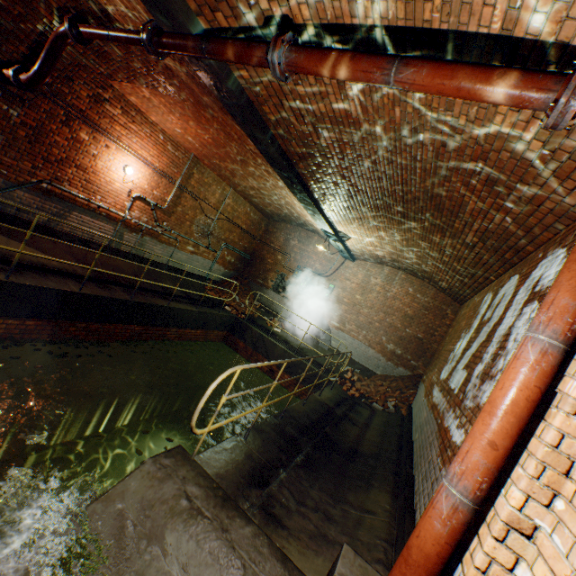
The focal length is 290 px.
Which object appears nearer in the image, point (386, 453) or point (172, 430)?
point (386, 453)

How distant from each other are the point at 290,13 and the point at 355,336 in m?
10.6

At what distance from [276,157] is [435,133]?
291cm

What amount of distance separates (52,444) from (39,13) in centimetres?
915

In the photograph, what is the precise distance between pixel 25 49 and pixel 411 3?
668 centimetres

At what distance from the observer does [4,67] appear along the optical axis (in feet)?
16.9

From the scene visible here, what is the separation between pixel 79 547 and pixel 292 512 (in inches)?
78.0

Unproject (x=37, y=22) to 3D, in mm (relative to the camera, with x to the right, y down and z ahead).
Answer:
(-4273, -4519, 4910)

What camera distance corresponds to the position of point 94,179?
295 inches

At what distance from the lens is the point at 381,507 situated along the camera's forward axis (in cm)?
354

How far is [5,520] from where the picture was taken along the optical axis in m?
5.95

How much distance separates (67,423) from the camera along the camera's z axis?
7453 mm

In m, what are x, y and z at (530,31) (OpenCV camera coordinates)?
(1.72, -1.82, 2.04)

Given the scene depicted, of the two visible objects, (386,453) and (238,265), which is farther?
(238,265)

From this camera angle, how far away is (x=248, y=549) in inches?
91.6

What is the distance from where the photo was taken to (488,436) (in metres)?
1.62

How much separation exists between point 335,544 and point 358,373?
8.64 m

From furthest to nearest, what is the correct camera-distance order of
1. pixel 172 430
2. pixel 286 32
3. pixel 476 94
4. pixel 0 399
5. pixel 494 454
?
1. pixel 172 430
2. pixel 0 399
3. pixel 286 32
4. pixel 476 94
5. pixel 494 454

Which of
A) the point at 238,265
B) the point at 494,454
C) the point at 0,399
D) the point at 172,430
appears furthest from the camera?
the point at 238,265

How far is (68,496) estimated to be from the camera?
7.00 metres

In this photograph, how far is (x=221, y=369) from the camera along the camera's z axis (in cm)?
1151

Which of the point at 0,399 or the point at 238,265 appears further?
the point at 238,265

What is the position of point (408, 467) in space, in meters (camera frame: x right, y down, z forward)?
(1.80, 2.70, 4.32)
